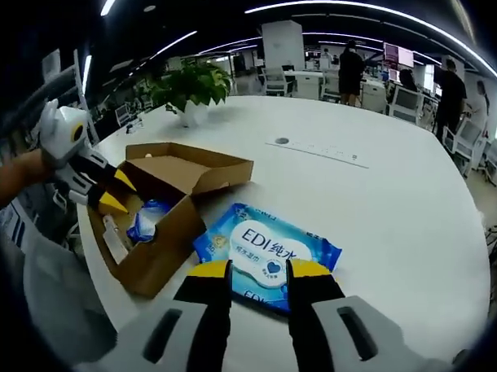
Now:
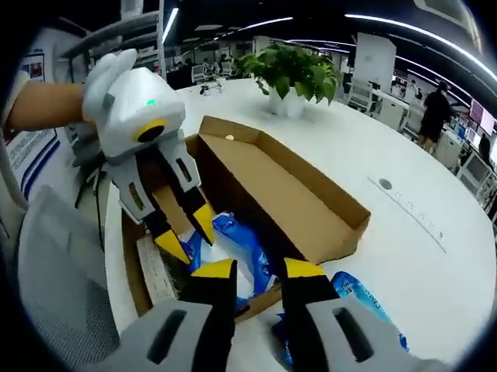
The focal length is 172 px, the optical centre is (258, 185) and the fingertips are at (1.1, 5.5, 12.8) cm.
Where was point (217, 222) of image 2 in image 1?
[146, 205]
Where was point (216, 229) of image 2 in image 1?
[145, 208]
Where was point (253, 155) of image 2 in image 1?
[166, 160]
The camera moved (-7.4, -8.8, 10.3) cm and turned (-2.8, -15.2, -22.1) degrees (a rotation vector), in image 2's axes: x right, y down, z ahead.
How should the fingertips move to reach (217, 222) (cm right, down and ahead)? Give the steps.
Same point in image 1: (146, 205)
Lens distortion: too large to triangulate
Depth by eye ≈ 20.5 cm
Right of the camera ≈ -5.0 cm
Down from the camera ≈ 4.6 cm
From the fingertips = (right, down, depth) - fingertips = (-5.0, 4.6, 20.5) - (1.1, 5.5, 12.8) = (-6.1, -0.9, 7.7) cm
Between the fingers? no
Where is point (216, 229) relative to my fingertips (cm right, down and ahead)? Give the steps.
Same point in image 1: (145, 208)
Lens distortion: too large to triangulate
Depth by eye ≈ 20.2 cm
Right of the camera ≈ -5.1 cm
Down from the camera ≈ 5.4 cm
From the fingertips = (right, down, depth) - fingertips = (-5.1, 5.4, 20.2) - (1.1, 5.5, 12.8) = (-6.2, -0.1, 7.4) cm
Between the fingers? no
